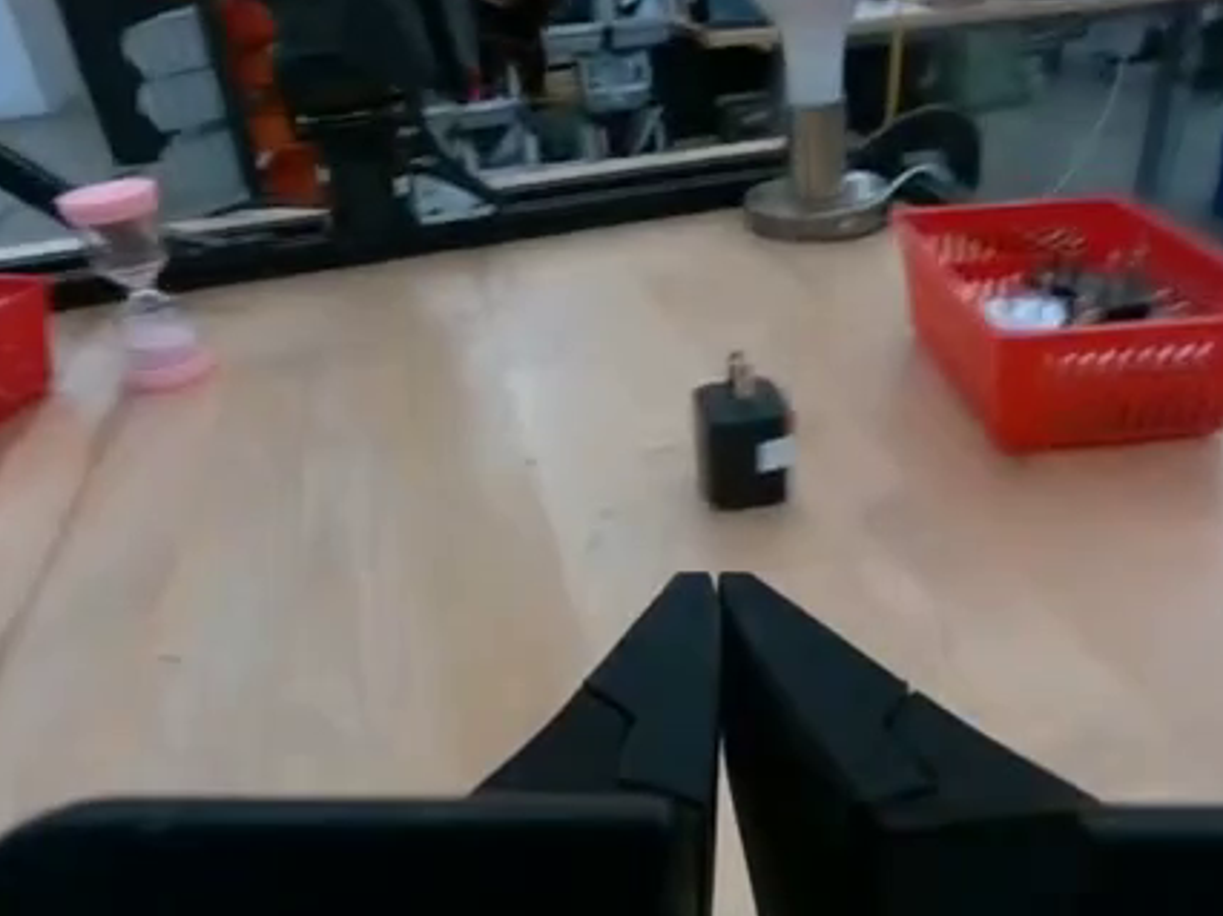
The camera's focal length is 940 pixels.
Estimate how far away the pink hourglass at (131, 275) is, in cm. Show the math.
Physical span ~ 10.4 cm
Edge pixels: (103, 184), (168, 390)
Span in pixels = sqrt((168 - 103)**2 + (390 - 184)**2) = 216 px
Distance from the camera = focal length * physical span / span in pixels = 940 * 10.4 / 216 = 45.3 cm
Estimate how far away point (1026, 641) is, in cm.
27.6
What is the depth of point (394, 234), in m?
0.631
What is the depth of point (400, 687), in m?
0.282
